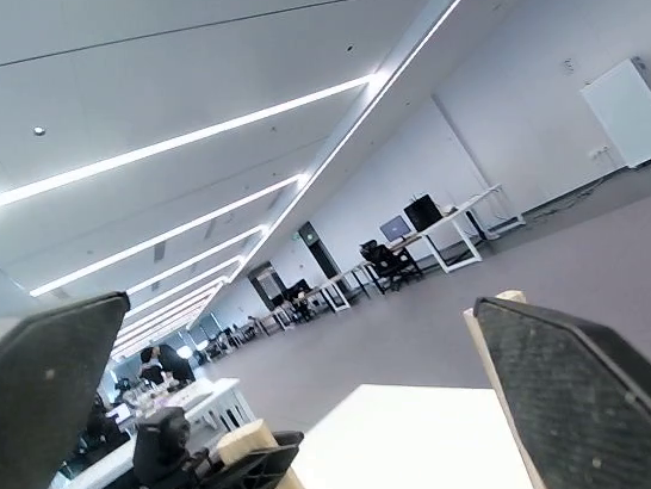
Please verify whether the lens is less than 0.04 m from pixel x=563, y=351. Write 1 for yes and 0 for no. 0
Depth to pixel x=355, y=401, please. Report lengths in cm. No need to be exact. about 85 cm
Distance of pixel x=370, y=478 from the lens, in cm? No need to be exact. about 53 cm
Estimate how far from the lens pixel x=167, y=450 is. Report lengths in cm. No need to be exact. about 23 cm
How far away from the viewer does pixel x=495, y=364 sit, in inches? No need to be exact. about 3 in
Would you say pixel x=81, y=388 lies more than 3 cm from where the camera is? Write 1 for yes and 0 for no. 1
